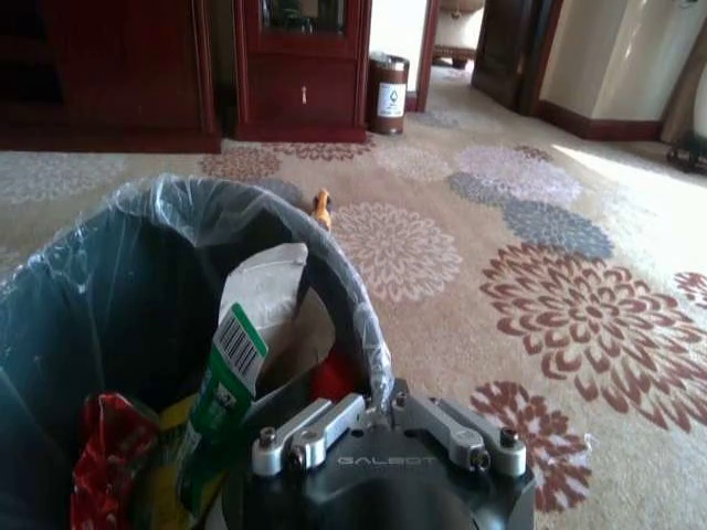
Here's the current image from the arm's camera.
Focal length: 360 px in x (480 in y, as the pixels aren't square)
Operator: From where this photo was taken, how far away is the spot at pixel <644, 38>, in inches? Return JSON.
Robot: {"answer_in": 82.8}
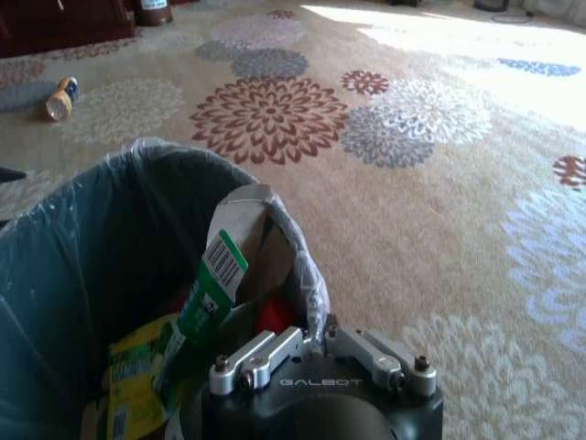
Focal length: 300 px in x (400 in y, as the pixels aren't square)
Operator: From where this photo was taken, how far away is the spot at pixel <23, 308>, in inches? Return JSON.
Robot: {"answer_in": 7.3}
